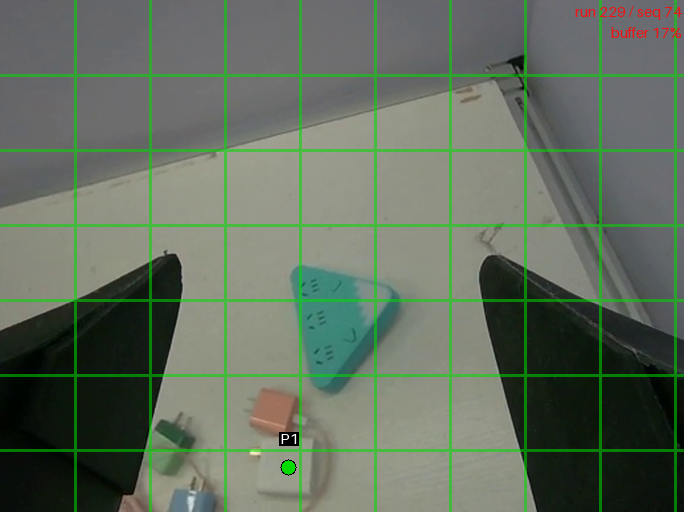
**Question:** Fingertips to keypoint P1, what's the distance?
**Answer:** I estimate 17.5 inches.

